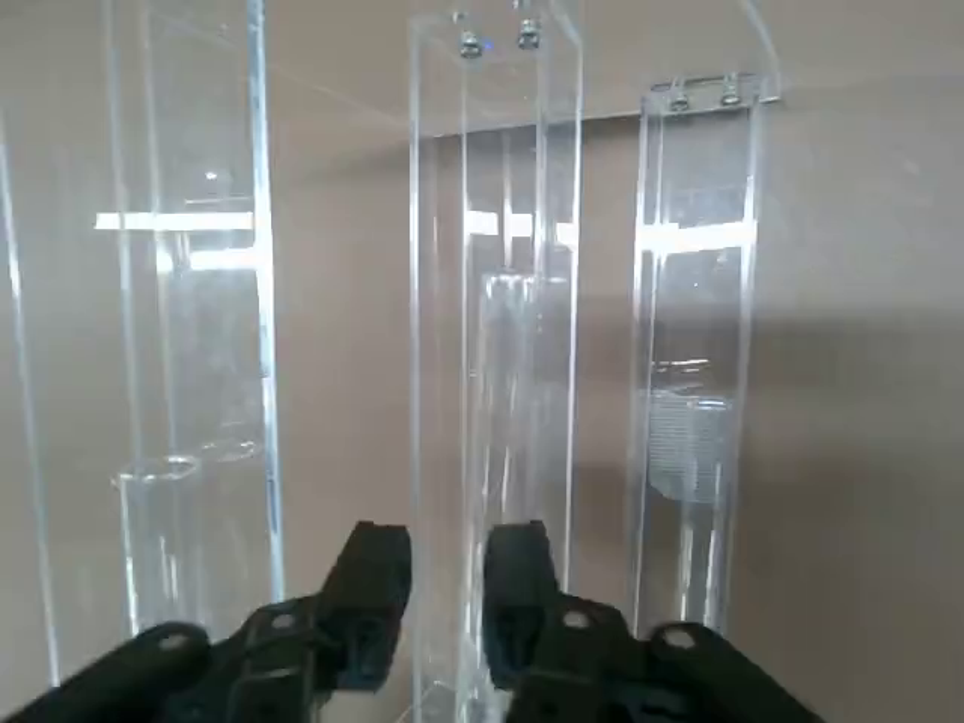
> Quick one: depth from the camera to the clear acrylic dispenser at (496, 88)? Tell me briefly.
Somewhere near 27.1 cm.
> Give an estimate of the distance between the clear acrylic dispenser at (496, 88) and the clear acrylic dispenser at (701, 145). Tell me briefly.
~9.8 cm
